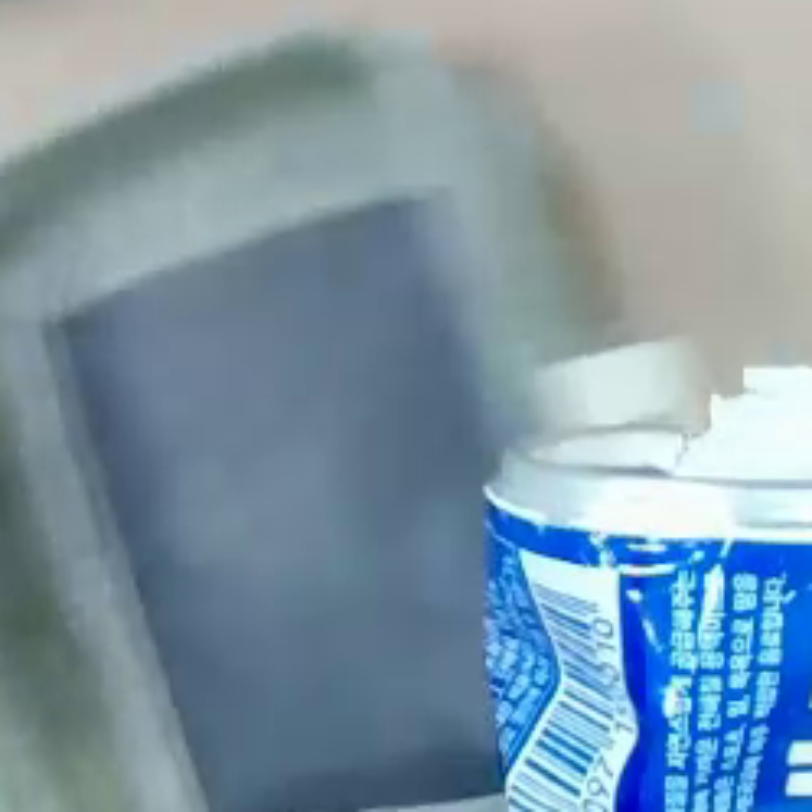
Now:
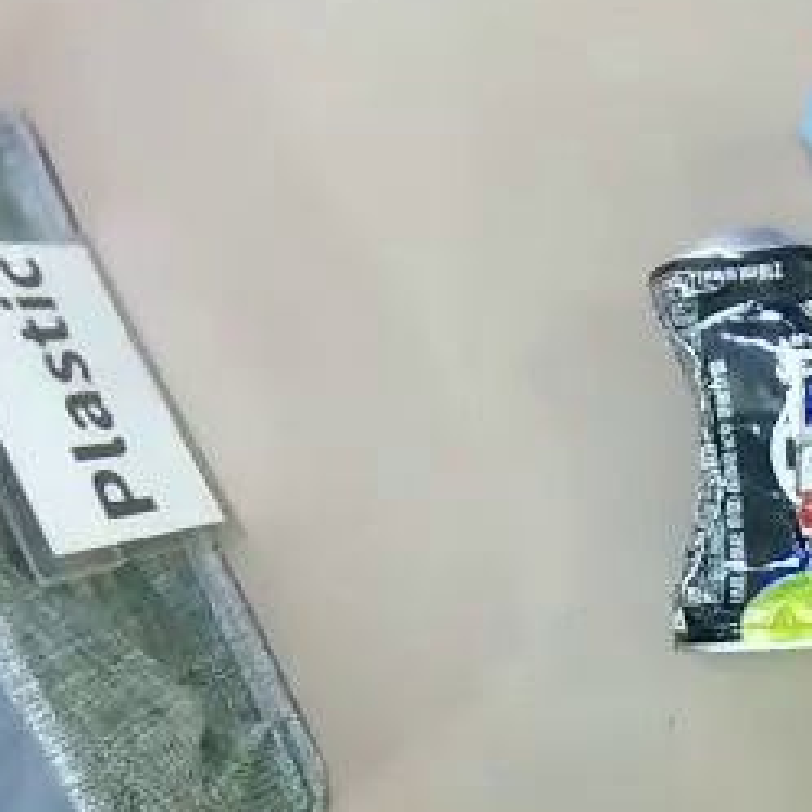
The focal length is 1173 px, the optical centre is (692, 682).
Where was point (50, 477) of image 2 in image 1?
out of view
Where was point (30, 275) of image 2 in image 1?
out of view
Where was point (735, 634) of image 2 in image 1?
out of view
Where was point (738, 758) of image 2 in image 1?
out of view
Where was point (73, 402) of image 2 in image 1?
out of view
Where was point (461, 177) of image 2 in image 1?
out of view
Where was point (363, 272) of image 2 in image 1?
out of view
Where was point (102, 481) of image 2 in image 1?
out of view
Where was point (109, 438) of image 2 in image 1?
out of view
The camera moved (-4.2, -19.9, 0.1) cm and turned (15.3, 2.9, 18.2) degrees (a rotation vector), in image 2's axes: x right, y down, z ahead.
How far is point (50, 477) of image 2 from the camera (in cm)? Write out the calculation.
Match in image 1: out of view, so can't triangulate
Estimated depth ≈ 27.9 cm
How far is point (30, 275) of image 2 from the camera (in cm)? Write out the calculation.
Match in image 1: out of view, so can't triangulate
Estimated depth ≈ 30.4 cm
